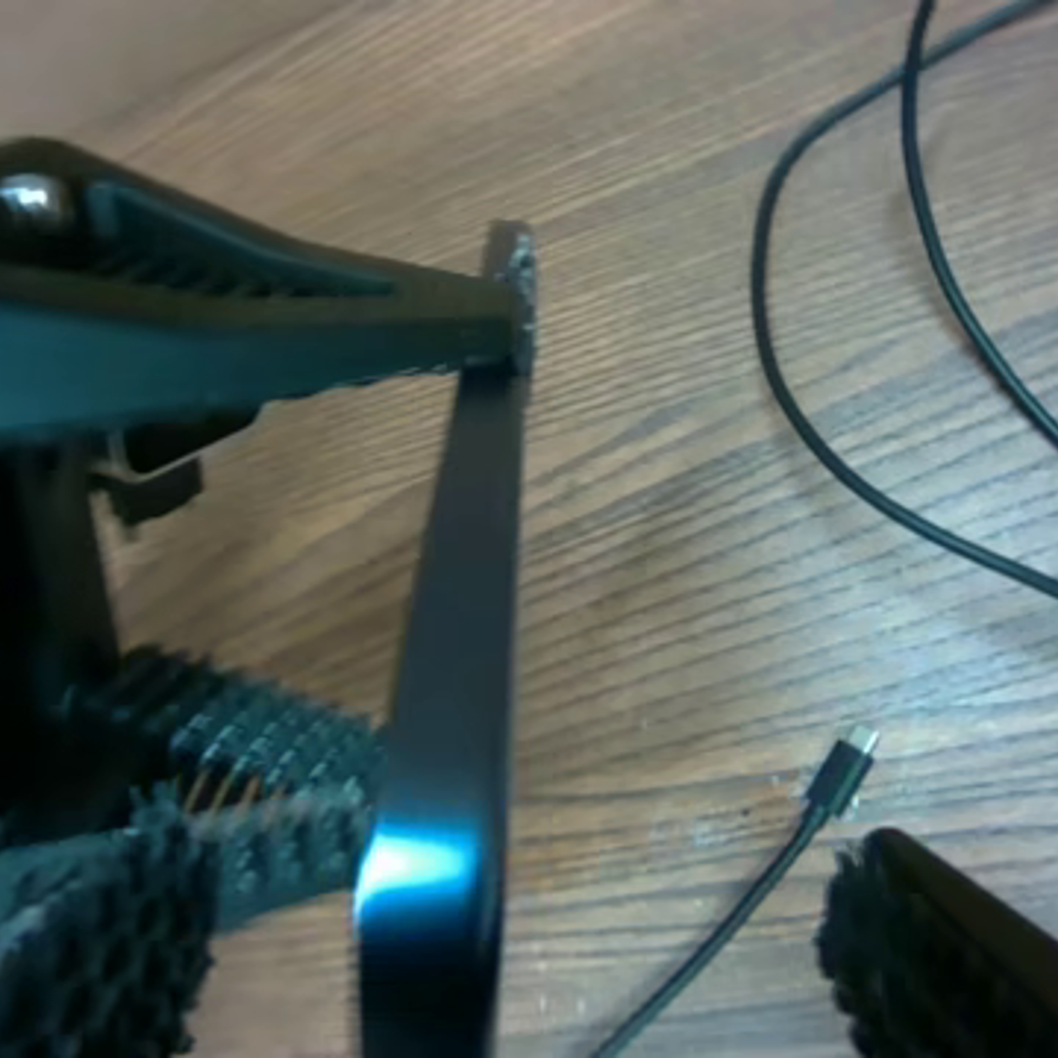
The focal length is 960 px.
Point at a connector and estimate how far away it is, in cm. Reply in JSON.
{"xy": [850, 759], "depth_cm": 28.4}
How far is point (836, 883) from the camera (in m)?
0.272
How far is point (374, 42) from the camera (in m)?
0.447
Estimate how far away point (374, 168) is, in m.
0.423
